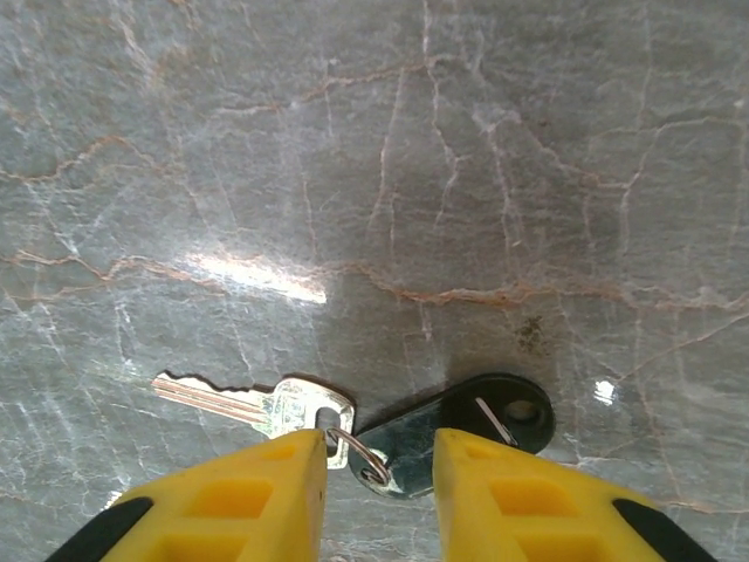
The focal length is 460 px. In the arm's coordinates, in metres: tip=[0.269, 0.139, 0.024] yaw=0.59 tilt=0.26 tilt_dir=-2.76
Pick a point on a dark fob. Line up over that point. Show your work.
Dark fob: at (480, 422)
Going straight down, the gripper lands at: (391, 419)
Offset right in the picture ≈ 0.019 m
Offset up in the picture ≈ 0.003 m
Picture right, in the arm's axes = (cos(yaw), sin(yaw)) = (cos(0.59), sin(0.59)) = (0.831, 0.556)
Picture up, in the arm's axes = (-sin(yaw), cos(yaw)) = (-0.556, 0.831)
Move = offset right · picture right + offset up · picture up = 0.019 · (0.831, 0.556) + 0.003 · (-0.556, 0.831) = (0.014, 0.013) m
Target = tip + move = (0.269, 0.139) + (0.014, 0.013) = (0.283, 0.152) m
Length of the move = √(0.014² + 0.013²) = 0.019 m
Lined up to begin with (within 0.02 m)? 0.019 < 0.02, so yes
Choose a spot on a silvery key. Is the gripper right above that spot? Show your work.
Silvery key: at (234, 401)
Going straight down, the gripper lands at: (391, 419)
Offset right in the picture ≈ -0.040 m
Offset up in the picture ≈ -0.003 m
Picture right, in the arm's axes = (cos(yaw), sin(yaw)) = (cos(0.59), sin(0.59)) = (0.831, 0.556)
Picture up, in the arm's axes = (-sin(yaw), cos(yaw)) = (-0.556, 0.831)
Move = offset right · picture right + offset up · picture up = -0.040 · (0.831, 0.556) + (-0.003) · (-0.556, 0.831) = (-0.032, -0.025) m
Target = tip + move = (0.269, 0.139) + (-0.032, -0.025) = (0.237, 0.114) m
Length of the move = √((-0.032)² + (-0.025)²) = 0.041 m
Lined up (within 0.02 m)? 0.041 ≥ 0.02, so no
